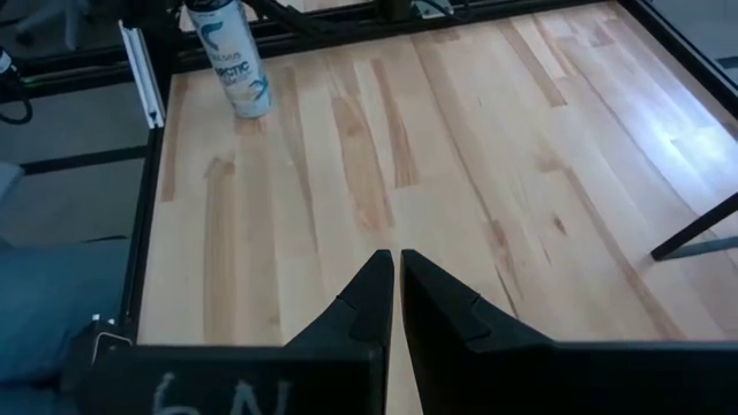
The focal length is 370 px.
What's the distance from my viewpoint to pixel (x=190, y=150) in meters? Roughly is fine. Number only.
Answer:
0.49
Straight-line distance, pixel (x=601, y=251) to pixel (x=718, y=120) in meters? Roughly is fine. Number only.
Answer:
0.26
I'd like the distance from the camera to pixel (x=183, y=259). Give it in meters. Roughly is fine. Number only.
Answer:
0.41
